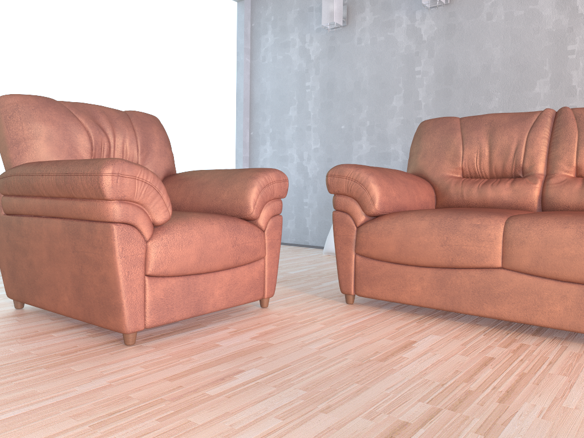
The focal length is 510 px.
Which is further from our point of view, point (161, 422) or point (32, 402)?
point (32, 402)

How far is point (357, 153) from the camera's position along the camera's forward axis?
426cm

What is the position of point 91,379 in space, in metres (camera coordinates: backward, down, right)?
(-1.40, 0.44, -0.55)

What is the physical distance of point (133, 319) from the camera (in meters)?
1.66

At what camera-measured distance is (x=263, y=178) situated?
2.16 metres

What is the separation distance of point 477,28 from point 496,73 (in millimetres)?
371

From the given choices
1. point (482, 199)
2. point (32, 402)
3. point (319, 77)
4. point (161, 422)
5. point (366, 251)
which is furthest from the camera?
point (319, 77)

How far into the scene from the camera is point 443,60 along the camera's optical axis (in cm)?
379

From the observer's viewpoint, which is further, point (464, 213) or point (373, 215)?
point (373, 215)

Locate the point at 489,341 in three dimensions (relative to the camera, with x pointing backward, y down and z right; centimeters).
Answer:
(-182, 44, 71)

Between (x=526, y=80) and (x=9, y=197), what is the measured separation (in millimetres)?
3186

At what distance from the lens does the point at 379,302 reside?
241 centimetres

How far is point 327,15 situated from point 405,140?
1.24 meters

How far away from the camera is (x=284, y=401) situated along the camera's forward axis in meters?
1.28

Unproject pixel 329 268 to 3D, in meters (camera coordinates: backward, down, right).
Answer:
(-3.42, 0.33, 0.25)

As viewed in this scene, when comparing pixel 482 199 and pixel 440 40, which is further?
pixel 440 40

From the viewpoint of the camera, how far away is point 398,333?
1.90 m

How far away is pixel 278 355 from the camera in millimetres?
1623

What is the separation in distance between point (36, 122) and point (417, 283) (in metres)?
1.70

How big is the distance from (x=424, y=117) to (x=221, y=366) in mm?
2950

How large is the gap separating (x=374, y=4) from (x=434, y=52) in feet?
2.28

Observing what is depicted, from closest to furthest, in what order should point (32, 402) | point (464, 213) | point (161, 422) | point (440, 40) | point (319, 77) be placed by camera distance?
point (161, 422) < point (32, 402) < point (464, 213) < point (440, 40) < point (319, 77)

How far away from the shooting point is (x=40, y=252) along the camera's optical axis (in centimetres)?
189
